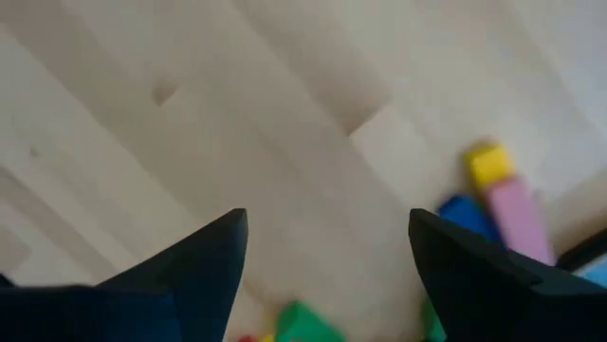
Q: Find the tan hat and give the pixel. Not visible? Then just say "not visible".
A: not visible
